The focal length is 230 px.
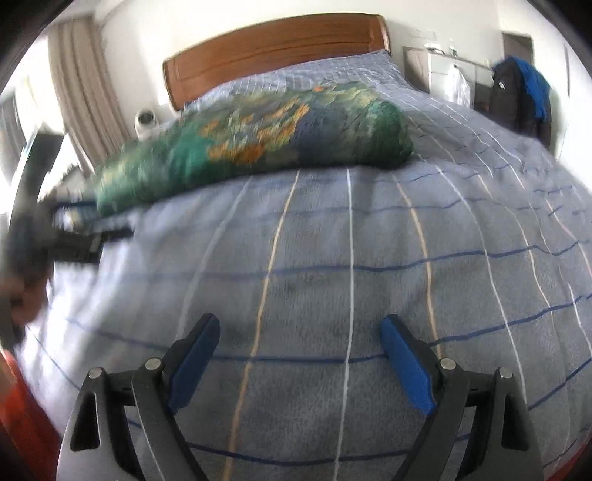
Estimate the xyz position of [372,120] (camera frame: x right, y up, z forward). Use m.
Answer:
(0.073, 0.133, 0.186)

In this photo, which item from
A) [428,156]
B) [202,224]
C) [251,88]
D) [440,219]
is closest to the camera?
[440,219]

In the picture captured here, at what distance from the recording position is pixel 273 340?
0.324 feet

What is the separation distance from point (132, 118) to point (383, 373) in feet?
9.217

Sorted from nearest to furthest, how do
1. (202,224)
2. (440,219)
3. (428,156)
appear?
(440,219) < (202,224) < (428,156)

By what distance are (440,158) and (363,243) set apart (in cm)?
18.4

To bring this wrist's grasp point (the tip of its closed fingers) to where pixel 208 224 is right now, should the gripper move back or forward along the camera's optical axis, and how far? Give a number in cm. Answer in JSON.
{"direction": "forward", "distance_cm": 4.3}

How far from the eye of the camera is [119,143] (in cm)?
160.7

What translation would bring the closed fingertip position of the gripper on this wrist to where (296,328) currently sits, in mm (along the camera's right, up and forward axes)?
(-1, 3, -28)

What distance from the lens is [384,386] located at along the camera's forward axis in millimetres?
75

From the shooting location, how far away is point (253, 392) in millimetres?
82

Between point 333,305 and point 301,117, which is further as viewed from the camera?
point 301,117

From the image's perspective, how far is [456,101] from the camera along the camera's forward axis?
0.985 metres

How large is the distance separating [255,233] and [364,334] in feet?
0.317

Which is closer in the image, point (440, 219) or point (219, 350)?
point (219, 350)

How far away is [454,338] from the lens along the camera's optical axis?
0.078m

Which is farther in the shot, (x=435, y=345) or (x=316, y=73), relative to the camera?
(x=316, y=73)

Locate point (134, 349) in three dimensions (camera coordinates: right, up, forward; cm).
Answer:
(-9.8, -5.7, 10.3)

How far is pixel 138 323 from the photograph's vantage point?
0.116m

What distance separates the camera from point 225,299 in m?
0.120

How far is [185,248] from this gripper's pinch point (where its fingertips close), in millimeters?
100

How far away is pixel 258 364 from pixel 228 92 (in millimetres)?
1511

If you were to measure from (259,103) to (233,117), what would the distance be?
3.6 centimetres

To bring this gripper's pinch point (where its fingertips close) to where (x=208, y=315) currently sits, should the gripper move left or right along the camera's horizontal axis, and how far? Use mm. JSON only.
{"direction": "left", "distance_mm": 42}

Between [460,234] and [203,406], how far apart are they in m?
0.173

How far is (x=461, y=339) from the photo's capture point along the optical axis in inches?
3.00

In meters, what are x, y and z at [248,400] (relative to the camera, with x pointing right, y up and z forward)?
(-0.021, -0.060, 0.080)
